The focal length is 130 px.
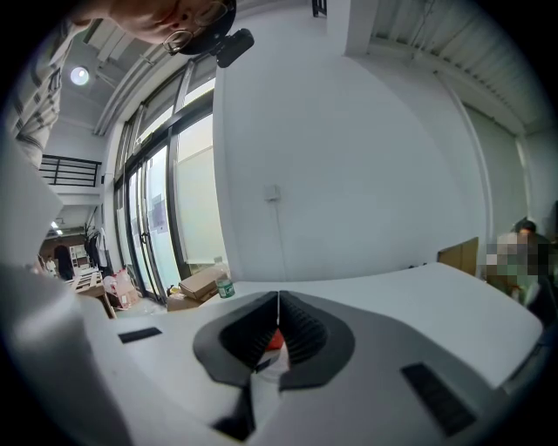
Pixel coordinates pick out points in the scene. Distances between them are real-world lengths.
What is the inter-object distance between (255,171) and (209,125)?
1094 millimetres

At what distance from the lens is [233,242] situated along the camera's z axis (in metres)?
0.806

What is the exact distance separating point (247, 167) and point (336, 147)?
1.772ft

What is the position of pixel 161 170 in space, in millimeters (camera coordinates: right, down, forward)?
(-1573, -719, 1324)

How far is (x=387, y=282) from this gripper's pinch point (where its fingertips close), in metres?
0.608

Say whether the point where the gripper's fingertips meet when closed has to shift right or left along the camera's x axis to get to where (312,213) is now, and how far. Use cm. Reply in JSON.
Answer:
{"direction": "right", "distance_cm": 18.3}

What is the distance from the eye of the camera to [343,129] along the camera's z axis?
24.53 inches

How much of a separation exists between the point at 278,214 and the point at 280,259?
10.30 inches

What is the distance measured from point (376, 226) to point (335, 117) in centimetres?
67.9

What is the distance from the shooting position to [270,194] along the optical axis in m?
0.743

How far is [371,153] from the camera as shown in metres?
0.602

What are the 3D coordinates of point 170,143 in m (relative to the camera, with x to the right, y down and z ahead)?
(-1.351, -1.000, 1.186)

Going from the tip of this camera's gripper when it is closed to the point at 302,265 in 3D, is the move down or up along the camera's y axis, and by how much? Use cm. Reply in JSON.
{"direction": "down", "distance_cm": 18.3}

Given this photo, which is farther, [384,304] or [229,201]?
[229,201]

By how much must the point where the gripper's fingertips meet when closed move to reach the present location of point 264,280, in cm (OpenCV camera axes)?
(-9.2, 30.1, 68.8)

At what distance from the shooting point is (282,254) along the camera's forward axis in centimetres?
75.7

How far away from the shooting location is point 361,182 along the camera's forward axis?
63.1cm

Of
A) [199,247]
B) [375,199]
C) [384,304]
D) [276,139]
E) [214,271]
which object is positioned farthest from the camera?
[199,247]

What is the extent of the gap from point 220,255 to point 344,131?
4.586ft

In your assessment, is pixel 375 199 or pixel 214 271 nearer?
pixel 375 199

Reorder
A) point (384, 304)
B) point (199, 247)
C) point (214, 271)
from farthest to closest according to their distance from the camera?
1. point (199, 247)
2. point (214, 271)
3. point (384, 304)

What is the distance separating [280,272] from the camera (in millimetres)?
767

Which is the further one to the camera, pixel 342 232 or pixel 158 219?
pixel 158 219

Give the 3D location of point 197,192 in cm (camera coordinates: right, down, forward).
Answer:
(-85.8, -32.6, 121.6)

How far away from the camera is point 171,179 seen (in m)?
1.235

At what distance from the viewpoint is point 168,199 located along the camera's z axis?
1.233 metres

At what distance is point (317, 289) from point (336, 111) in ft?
3.268
